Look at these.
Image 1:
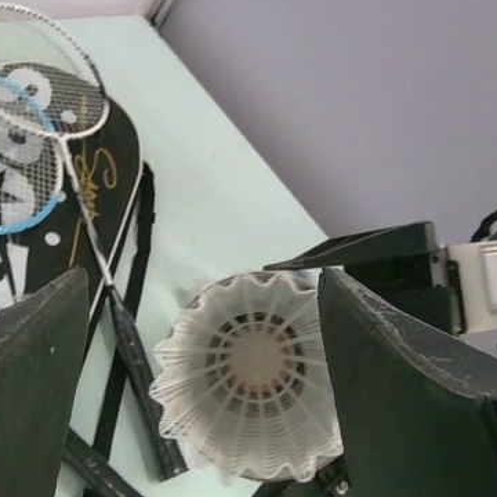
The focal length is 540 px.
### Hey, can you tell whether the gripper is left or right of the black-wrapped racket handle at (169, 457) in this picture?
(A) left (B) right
B

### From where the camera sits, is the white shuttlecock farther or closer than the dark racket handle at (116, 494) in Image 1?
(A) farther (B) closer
B

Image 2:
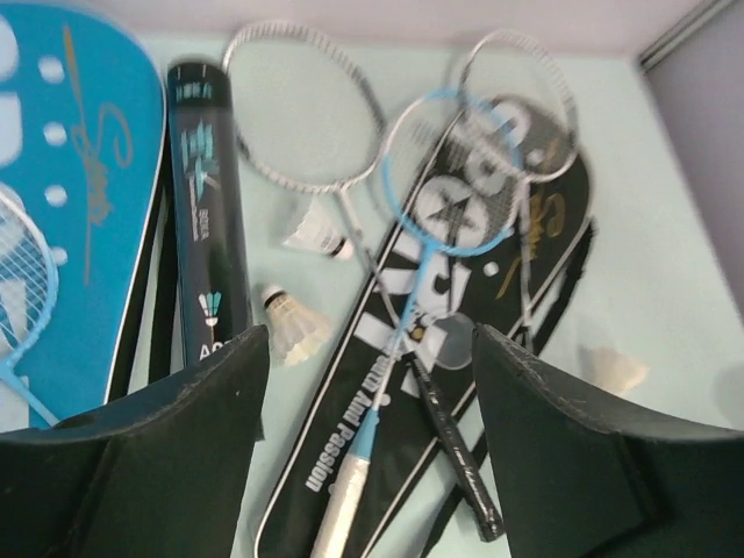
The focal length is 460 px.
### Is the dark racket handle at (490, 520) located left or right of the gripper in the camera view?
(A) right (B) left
A

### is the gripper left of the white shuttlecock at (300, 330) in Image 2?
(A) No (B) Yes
A

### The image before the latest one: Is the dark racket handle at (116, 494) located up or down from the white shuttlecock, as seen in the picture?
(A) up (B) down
B

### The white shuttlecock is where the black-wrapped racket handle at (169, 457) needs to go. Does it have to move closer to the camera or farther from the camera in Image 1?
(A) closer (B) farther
A

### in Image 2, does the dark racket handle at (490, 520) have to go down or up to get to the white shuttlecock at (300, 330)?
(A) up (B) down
A

